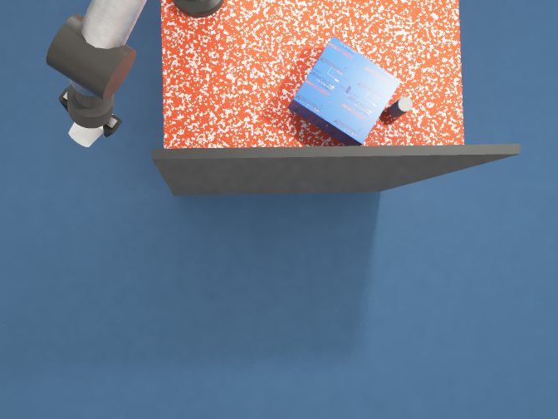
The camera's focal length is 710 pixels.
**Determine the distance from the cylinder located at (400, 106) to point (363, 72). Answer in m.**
0.12 metres

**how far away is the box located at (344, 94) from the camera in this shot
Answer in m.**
1.55 metres

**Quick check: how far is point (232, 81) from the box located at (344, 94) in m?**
0.26 metres

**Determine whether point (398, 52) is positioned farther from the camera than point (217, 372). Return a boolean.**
false

